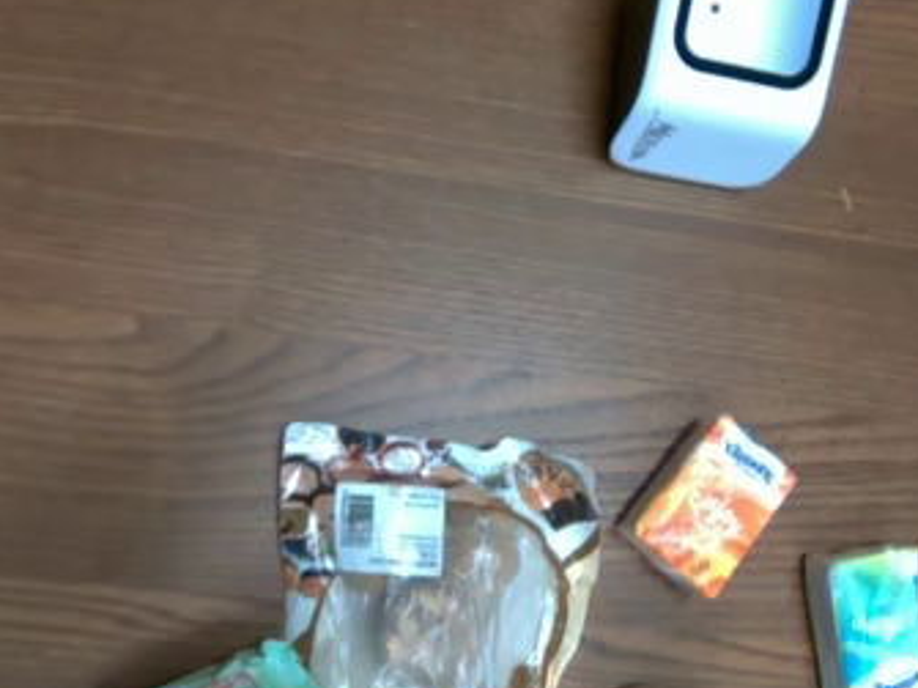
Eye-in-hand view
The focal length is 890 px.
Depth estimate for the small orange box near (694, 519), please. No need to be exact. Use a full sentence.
The z-distance from the camera to the small orange box near (694, 519) is 42 cm.

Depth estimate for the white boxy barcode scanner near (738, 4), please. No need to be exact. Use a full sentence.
The z-distance from the camera to the white boxy barcode scanner near (738, 4) is 40 cm.

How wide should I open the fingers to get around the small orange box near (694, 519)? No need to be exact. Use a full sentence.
Width-wise, the small orange box near (694, 519) comes in at 7 cm.

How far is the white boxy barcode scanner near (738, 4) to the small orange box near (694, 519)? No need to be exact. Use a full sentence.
Between the white boxy barcode scanner near (738, 4) and the small orange box near (694, 519), the distance is 24 cm.

